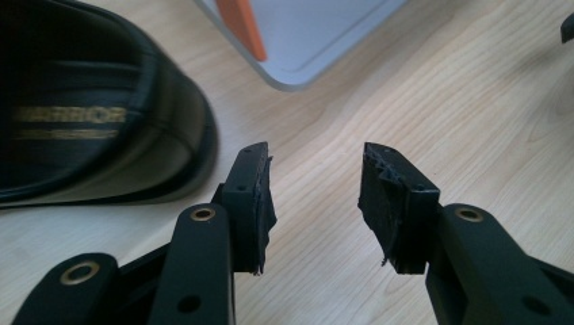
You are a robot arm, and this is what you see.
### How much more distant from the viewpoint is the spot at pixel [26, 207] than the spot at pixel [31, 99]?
2.6 cm

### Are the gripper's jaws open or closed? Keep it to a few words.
Open.

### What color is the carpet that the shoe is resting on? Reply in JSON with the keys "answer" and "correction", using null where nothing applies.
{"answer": null, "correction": "The surface is not carpet; it is a light, wood-grained surface."}

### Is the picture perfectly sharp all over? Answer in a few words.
No, parts look blurry.

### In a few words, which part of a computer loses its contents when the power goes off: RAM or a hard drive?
RAM.

